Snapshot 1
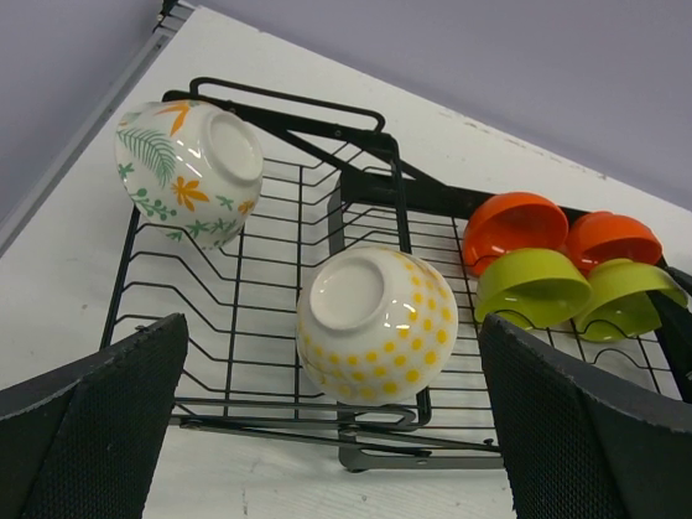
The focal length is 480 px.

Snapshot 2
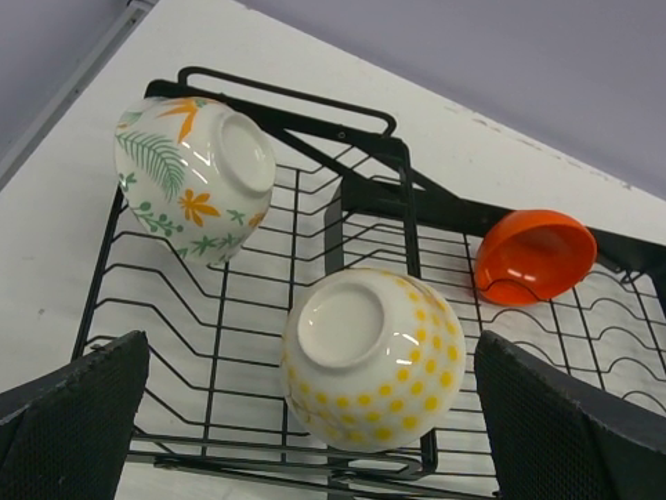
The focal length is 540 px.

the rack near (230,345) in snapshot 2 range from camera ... 43 centimeters
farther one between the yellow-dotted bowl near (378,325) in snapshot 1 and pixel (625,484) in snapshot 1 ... the yellow-dotted bowl near (378,325) in snapshot 1
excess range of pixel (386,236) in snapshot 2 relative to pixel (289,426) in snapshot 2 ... 12 centimeters
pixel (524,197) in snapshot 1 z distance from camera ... 48 centimeters
